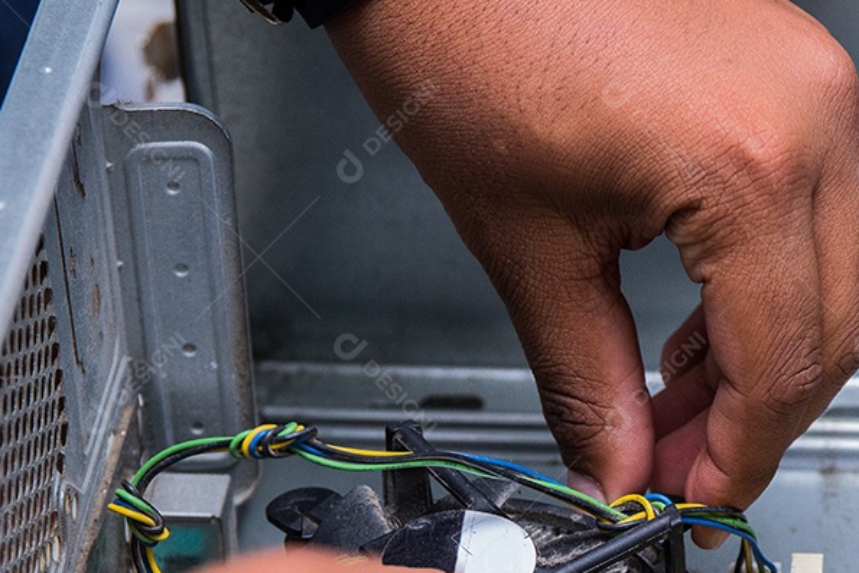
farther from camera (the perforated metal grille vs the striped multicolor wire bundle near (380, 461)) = striped multicolor wire bundle
